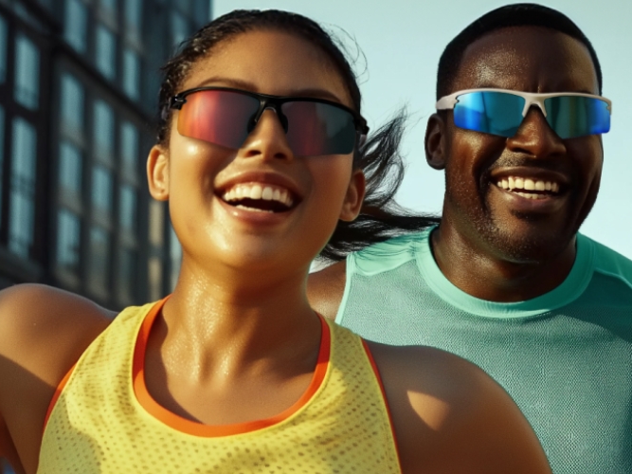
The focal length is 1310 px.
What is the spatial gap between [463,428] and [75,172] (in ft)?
136

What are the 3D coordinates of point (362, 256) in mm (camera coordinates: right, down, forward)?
(143, 60, 4038)

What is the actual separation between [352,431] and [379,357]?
0.74ft

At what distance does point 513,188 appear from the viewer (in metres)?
3.57

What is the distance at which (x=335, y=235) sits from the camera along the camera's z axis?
4130mm

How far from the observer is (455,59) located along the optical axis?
386 centimetres

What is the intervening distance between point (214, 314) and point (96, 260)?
43573 mm

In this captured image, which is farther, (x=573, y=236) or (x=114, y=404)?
(x=573, y=236)

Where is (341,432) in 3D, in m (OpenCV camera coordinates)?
(0.04, 0.32, 2.14)

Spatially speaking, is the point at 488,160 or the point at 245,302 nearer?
the point at 245,302

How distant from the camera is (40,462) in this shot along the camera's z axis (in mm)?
2167

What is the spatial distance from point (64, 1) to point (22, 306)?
41.1m

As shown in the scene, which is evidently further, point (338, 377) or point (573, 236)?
point (573, 236)

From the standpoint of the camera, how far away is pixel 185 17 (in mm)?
54668

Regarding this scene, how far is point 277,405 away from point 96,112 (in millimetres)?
44134

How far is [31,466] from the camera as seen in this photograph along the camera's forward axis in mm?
2244

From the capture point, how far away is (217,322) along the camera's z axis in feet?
7.64

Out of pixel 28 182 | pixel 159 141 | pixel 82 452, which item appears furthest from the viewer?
pixel 28 182

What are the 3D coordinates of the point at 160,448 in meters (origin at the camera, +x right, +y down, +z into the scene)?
(-0.25, 0.34, 2.08)

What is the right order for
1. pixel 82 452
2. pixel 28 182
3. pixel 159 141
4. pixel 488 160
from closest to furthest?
1. pixel 82 452
2. pixel 159 141
3. pixel 488 160
4. pixel 28 182

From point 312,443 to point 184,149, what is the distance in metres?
0.57

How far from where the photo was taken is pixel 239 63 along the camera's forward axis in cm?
233

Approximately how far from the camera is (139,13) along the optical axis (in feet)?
167
